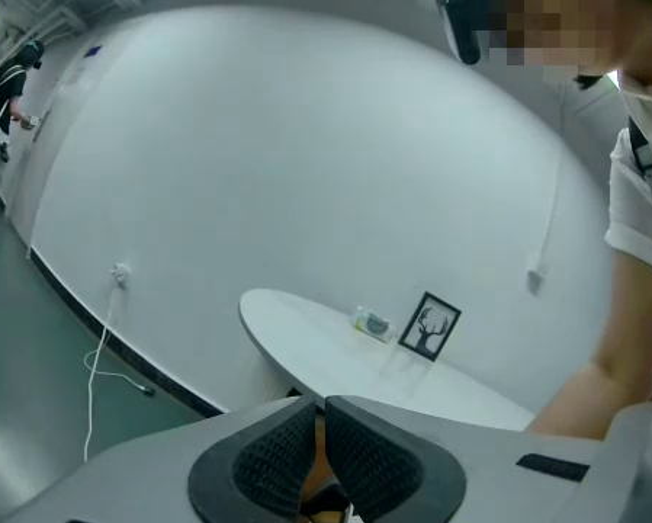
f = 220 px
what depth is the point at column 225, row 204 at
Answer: 33.9 in
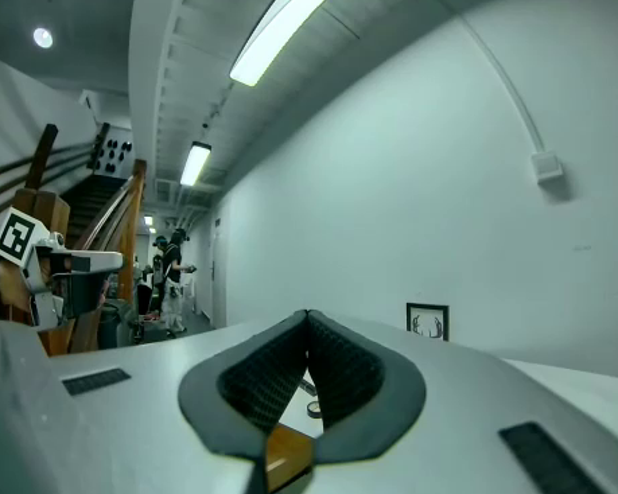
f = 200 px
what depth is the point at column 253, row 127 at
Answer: 77.9 in
